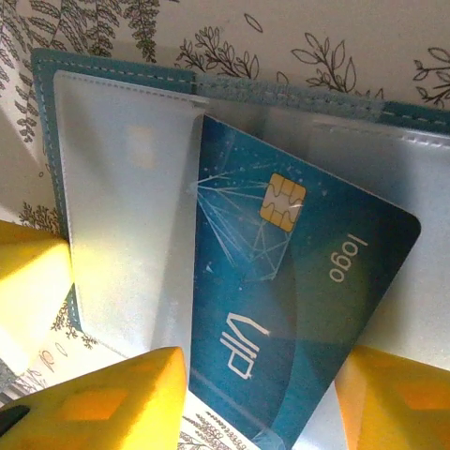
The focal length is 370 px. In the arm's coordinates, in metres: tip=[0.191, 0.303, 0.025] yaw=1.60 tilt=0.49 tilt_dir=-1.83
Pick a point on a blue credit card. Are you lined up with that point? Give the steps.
Blue credit card: pixel (302, 252)
Spot straight below the gripper: (262, 364)
Error right in the image ≈ 0.011 m
Error up in the image ≈ 0.034 m
Image right, in the arm's axes = (cos(yaw), sin(yaw)) = (cos(1.60), sin(1.60)) = (-0.029, 1.000)
Image up, in the arm's axes = (-sin(yaw), cos(yaw)) = (-1.000, -0.029)
Move = error right * image right + error up * image up = 0.011 * (-0.029, 1.000) + 0.034 * (-1.000, -0.029) = (-0.034, 0.010) m
New position = tip + move = (0.191, 0.303) + (-0.034, 0.010) = (0.157, 0.313) m
Length of the move = sqrt((-0.034)^2 + 0.010^2) = 0.035 m
Lined up (within 0.02 m)? 0.035 >= 0.02, so no
